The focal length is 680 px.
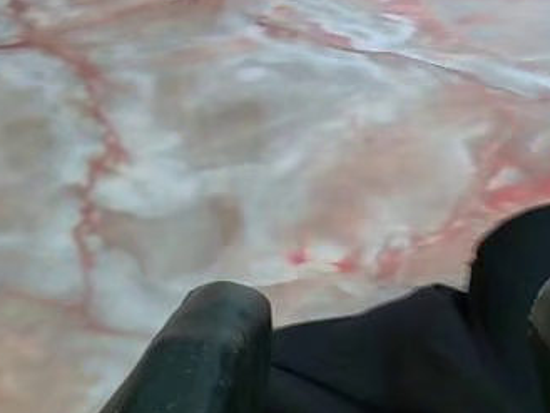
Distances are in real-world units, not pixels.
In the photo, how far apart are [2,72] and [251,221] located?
0.246 m

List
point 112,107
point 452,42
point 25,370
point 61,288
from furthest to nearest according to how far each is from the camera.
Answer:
1. point 452,42
2. point 112,107
3. point 61,288
4. point 25,370

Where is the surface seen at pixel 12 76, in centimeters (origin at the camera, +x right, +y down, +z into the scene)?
(-16.7, -8.2, 47.1)

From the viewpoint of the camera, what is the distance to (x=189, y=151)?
1.244 ft

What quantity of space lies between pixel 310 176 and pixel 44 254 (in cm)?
13.1

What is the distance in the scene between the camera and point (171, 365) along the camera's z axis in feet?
0.237

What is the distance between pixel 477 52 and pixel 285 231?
27.2cm

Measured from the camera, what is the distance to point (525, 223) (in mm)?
231

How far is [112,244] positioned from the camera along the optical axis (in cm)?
30.6

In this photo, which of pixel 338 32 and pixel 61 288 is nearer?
pixel 61 288

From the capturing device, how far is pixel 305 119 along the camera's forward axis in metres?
0.411

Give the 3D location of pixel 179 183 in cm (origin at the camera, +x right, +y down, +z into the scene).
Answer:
(-4.6, -1.1, 35.0)

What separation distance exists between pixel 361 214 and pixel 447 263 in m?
0.051

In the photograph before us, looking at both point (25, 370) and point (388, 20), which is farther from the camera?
point (388, 20)

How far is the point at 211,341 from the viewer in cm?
7.6

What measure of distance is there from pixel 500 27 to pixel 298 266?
36.2cm

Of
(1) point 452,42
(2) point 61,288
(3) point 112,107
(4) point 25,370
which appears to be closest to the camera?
(4) point 25,370

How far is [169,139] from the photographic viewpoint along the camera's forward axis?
0.391m

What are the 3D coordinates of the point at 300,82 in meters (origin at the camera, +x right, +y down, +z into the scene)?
(0.017, -0.080, 0.459)

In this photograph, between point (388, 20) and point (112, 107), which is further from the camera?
point (388, 20)

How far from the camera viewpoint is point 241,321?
0.283ft

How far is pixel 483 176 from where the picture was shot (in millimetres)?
352

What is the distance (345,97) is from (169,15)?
0.205m
